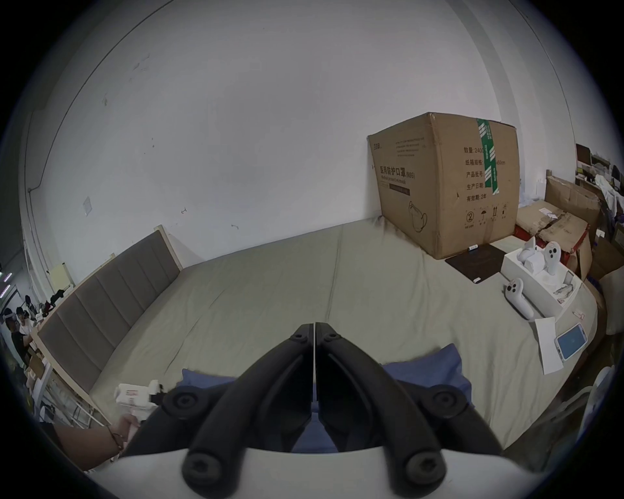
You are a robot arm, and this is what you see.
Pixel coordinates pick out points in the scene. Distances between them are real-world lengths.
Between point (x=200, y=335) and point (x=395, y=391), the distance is 66.2 centimetres.
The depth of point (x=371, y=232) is 90.0 centimetres.
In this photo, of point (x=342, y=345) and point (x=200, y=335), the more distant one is point (x=200, y=335).
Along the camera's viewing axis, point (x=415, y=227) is 69.2 centimetres out.
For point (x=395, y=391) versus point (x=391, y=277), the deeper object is point (x=391, y=277).
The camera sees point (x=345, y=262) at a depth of 71.8 centimetres.
